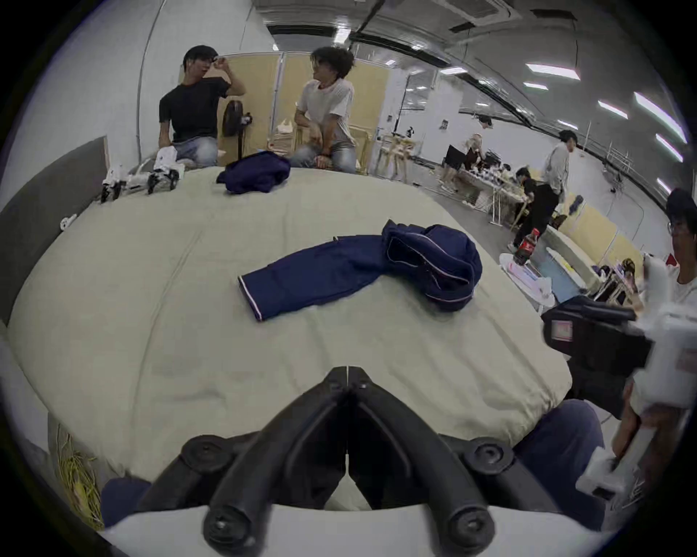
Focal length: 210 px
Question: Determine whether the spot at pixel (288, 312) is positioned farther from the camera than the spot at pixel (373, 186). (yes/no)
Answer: No

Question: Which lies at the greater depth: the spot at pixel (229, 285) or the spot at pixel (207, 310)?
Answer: The spot at pixel (229, 285)

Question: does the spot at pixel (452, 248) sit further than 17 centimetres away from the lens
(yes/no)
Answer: Yes

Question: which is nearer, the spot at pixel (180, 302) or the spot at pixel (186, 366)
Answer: The spot at pixel (186, 366)

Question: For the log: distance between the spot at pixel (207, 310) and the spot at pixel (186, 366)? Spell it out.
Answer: Ten centimetres

